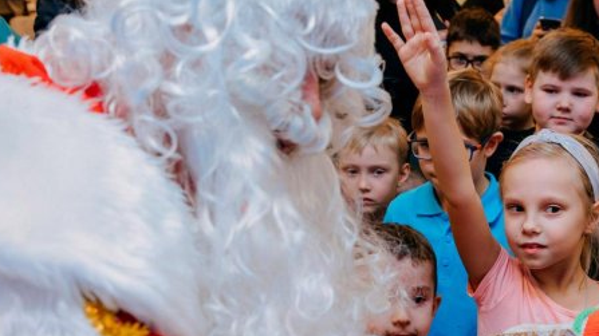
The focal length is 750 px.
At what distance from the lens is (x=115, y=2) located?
1.07 metres

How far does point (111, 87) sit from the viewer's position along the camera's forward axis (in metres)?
1.04

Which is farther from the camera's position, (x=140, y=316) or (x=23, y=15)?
(x=23, y=15)

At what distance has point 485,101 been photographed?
233 cm

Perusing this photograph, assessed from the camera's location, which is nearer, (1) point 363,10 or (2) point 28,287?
(2) point 28,287

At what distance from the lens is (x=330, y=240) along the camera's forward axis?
4.00 ft

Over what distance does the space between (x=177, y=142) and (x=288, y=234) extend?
0.19m

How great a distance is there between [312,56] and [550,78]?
4.76ft

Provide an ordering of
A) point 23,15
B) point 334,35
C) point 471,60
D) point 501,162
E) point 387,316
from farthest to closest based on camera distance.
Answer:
1. point 23,15
2. point 471,60
3. point 501,162
4. point 387,316
5. point 334,35

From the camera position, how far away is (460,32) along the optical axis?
10.6 ft

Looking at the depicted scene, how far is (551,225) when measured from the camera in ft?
5.18

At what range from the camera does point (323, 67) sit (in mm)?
1125

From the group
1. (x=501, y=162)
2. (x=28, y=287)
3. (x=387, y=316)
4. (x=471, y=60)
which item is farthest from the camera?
(x=471, y=60)

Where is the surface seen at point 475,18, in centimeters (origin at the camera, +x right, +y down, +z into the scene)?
(77, -66, 324)

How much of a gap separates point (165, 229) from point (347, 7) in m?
0.42

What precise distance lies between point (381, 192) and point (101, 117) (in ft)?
5.01

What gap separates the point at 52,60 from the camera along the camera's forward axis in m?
1.08

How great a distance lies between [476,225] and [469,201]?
76 millimetres

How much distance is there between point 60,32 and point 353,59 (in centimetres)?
40

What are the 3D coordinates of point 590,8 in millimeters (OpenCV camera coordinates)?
(1165, -646, 2903)

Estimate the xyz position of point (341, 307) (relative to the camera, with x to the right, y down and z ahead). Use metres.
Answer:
(0.07, 0.22, 1.18)

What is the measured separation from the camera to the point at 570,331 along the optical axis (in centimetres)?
104

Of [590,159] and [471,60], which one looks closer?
[590,159]
